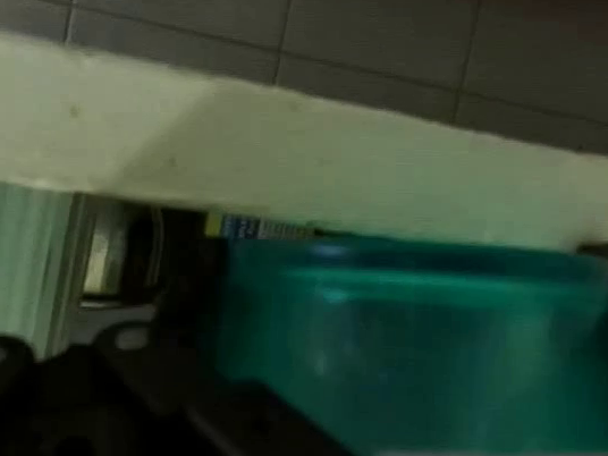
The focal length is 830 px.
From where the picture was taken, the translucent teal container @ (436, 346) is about 144 mm away.
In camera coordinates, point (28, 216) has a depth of 213 mm.
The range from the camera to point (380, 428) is 144 mm.
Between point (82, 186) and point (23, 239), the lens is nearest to point (82, 186).
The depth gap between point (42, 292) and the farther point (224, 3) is 179 mm.
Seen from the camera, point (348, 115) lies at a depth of 138 mm.
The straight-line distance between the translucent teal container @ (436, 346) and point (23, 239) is 120 mm.
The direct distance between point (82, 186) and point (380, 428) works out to 64 mm.
